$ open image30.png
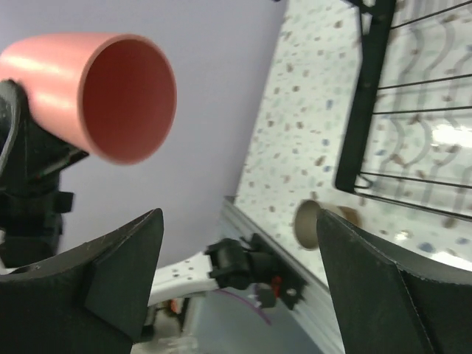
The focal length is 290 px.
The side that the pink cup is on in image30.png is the left.
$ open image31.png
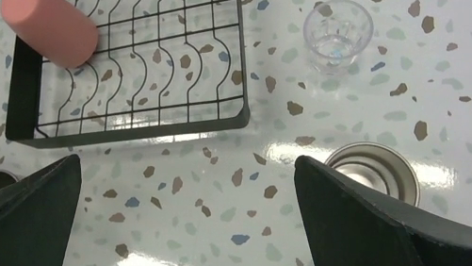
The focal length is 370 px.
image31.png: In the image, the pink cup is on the left.
